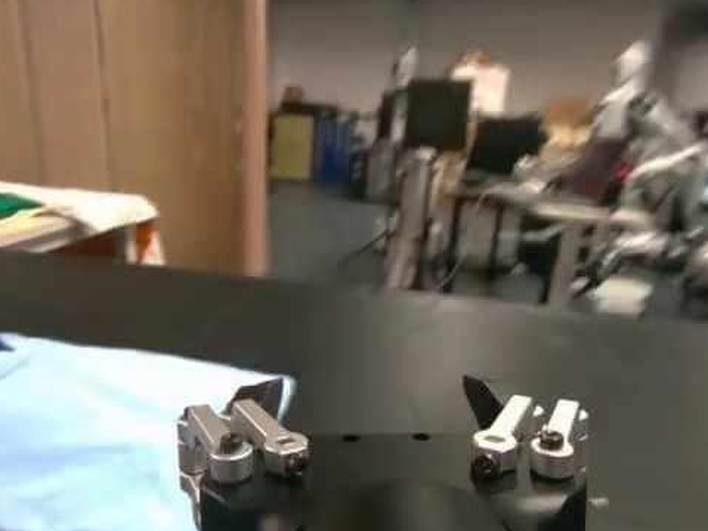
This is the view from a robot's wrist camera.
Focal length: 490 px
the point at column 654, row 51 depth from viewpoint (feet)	19.0
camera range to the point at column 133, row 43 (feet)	5.8
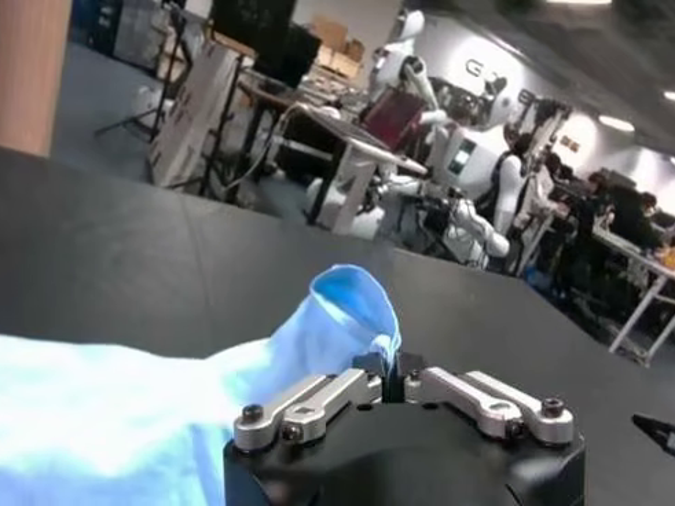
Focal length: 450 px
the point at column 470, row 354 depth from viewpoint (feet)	1.7
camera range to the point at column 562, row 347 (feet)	2.1
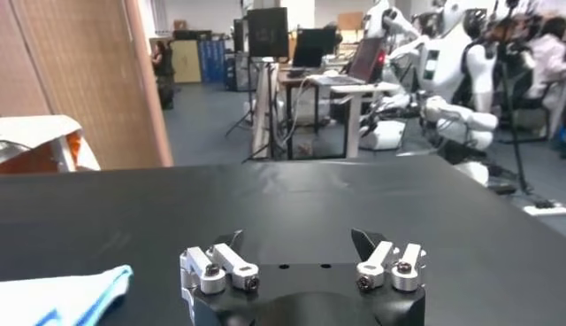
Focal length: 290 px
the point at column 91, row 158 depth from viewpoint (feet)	4.1
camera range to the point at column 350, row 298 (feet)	0.4
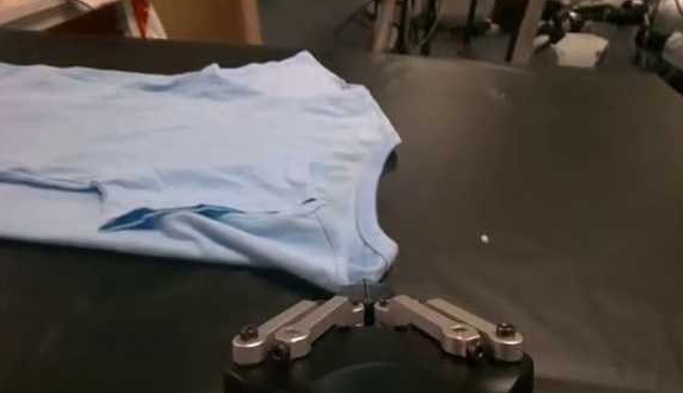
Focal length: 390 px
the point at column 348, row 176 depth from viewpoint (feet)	1.1
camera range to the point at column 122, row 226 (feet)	0.9
